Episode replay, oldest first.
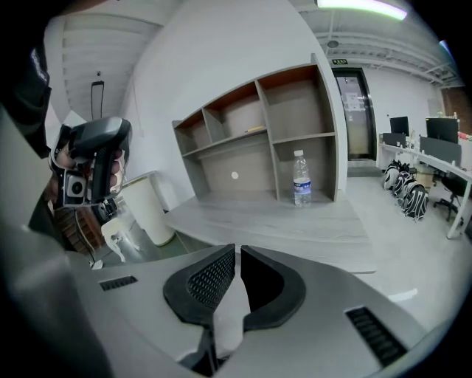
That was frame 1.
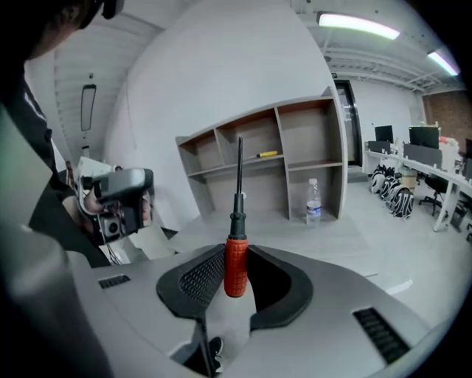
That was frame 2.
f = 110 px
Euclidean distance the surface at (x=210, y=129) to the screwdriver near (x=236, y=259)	23.0 in.
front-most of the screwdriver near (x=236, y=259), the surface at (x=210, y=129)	The screwdriver near (x=236, y=259).
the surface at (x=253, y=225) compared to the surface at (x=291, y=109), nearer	The surface at (x=291, y=109).
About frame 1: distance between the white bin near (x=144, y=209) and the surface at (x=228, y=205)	34.3 in.
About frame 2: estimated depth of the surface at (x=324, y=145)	17.9 in.
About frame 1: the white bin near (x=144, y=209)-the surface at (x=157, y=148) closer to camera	The white bin near (x=144, y=209).
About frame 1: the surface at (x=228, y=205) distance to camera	23.7 in.
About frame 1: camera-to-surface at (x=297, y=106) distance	15.9 in.
